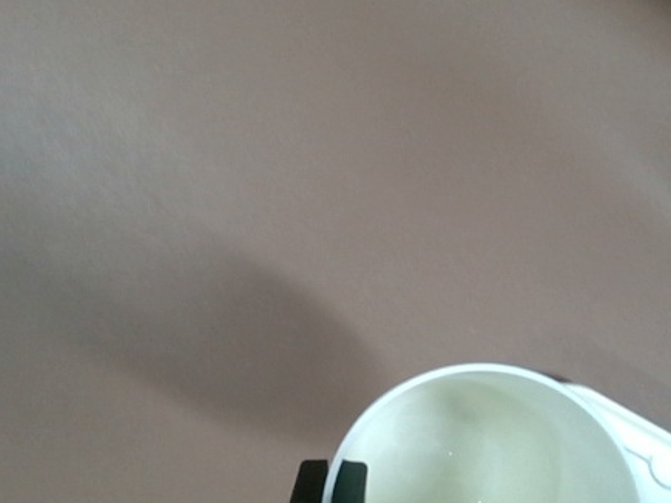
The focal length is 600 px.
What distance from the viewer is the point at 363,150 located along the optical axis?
0.302 m

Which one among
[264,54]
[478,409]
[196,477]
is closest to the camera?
[478,409]

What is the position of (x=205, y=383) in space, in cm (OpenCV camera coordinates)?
(-6.2, 6.4, 28.9)

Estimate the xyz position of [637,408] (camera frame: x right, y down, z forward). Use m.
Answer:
(0.156, 0.080, 0.294)

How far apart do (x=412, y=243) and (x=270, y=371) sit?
0.094 m

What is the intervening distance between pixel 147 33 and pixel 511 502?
0.267m

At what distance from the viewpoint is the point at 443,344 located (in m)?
0.294

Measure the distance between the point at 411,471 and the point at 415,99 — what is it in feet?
0.600

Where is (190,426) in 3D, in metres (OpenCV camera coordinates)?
(-0.070, 0.084, 0.287)

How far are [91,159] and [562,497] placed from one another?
0.253 m

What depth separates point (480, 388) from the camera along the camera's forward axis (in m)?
0.198

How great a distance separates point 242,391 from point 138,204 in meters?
0.104

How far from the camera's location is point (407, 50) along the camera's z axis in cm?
30.7

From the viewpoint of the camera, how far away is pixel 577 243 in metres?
0.301

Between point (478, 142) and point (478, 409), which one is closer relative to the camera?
point (478, 409)

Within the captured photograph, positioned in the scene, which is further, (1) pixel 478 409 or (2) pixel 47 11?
(2) pixel 47 11

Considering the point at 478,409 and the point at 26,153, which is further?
the point at 26,153

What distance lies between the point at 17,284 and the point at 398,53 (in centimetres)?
21.7

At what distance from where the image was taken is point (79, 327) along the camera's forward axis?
290 mm

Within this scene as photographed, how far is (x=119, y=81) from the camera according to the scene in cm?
30.2

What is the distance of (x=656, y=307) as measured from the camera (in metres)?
0.299

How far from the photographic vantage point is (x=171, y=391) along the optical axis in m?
0.288

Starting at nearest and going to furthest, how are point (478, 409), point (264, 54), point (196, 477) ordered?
point (478, 409) < point (196, 477) < point (264, 54)
